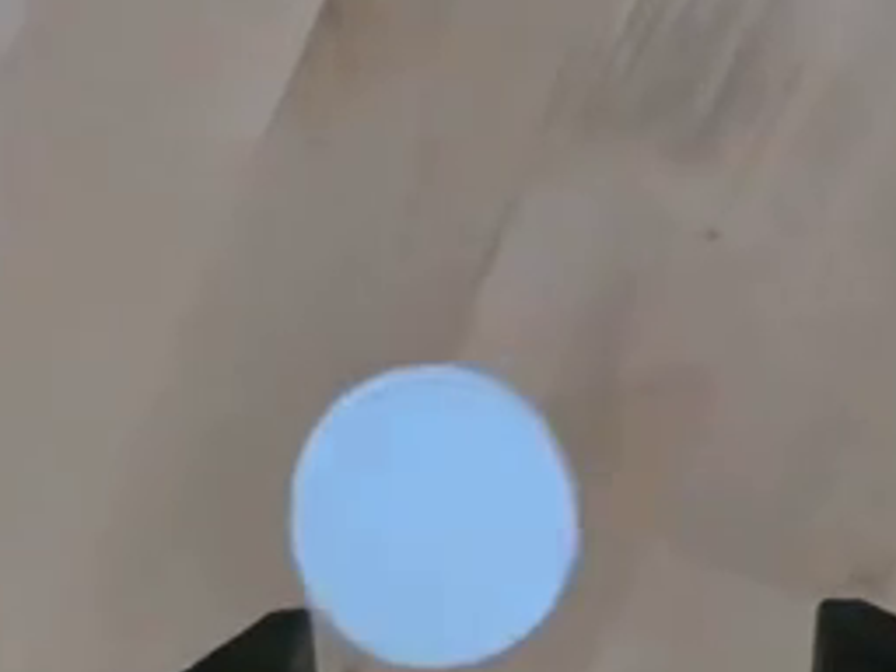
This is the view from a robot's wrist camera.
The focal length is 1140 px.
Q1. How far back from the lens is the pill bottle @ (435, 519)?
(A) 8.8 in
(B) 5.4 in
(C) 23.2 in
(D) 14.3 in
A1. B

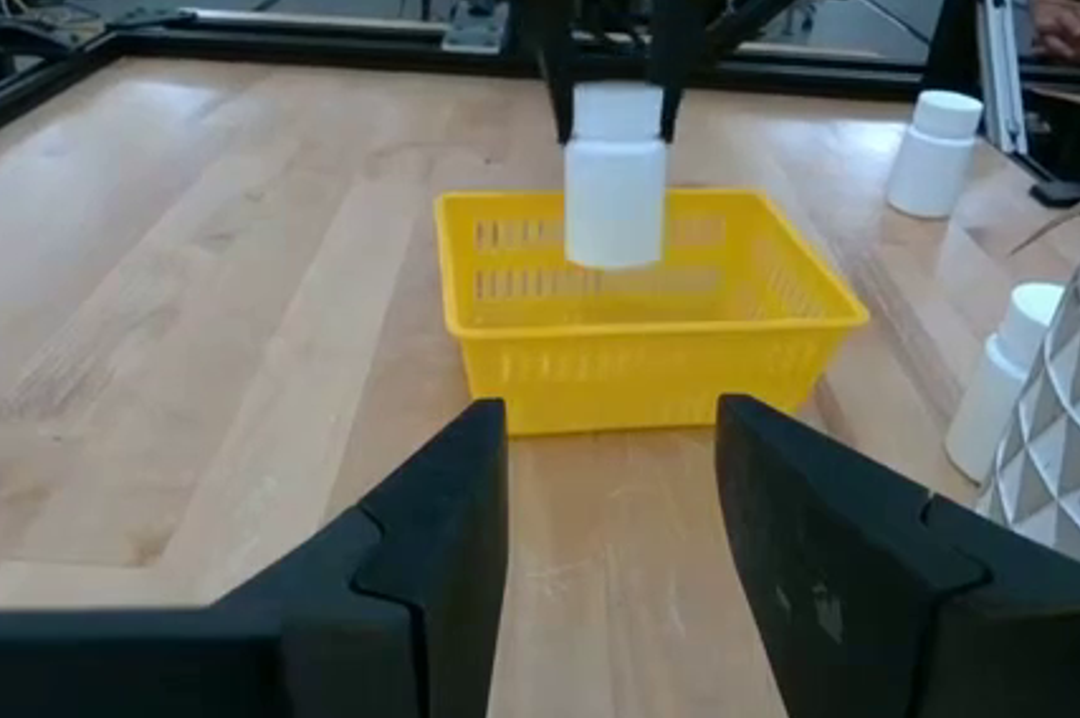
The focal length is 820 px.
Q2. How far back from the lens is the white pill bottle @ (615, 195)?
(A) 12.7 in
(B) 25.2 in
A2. A

